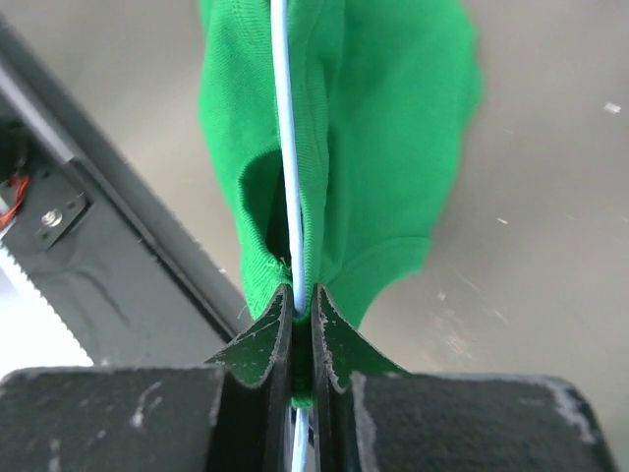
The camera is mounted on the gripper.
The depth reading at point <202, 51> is 32.9 centimeters.
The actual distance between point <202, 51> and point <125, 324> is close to 25.3 centimeters.
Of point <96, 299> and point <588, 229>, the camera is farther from point <96, 299>.
